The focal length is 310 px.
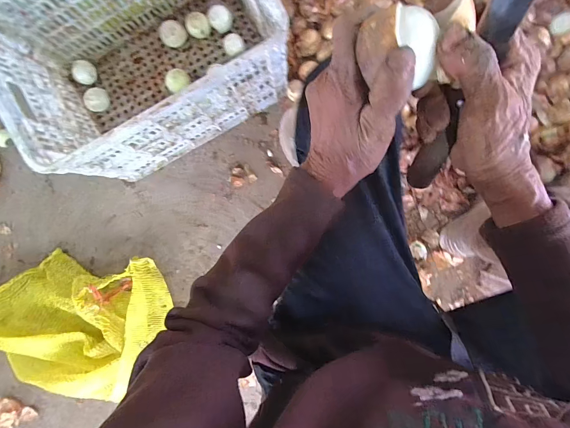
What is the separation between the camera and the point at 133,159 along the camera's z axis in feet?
2.311

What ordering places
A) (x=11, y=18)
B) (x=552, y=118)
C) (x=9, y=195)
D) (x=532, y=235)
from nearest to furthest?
(x=532, y=235) → (x=11, y=18) → (x=552, y=118) → (x=9, y=195)

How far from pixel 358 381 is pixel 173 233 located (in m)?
0.697

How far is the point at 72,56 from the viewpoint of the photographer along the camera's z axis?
0.735 m

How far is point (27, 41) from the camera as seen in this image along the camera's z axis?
0.652 m

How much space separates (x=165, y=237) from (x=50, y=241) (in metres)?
0.317

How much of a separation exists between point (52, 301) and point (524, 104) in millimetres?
999

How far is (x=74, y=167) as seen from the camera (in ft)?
1.867

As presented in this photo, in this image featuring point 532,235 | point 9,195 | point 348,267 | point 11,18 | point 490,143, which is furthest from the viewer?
point 9,195

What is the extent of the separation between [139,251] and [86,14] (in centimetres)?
55.8

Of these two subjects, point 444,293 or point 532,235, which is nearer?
point 532,235

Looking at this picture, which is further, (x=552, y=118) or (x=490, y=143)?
(x=552, y=118)

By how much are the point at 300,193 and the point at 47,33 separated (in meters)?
0.759

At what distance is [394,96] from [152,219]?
0.756 m

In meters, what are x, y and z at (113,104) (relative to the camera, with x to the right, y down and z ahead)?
(-0.438, -0.279, 0.792)

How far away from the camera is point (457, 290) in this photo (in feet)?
2.567

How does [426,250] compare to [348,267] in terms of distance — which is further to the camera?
[426,250]

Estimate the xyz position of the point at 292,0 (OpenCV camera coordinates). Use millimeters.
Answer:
(18, -505, 731)

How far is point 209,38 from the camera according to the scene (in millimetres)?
788

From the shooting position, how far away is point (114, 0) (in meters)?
0.678

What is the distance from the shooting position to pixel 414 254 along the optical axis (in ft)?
2.554

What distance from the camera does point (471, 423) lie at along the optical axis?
180 millimetres

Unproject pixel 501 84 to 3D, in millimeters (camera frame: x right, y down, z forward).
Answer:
(133, -80, 190)
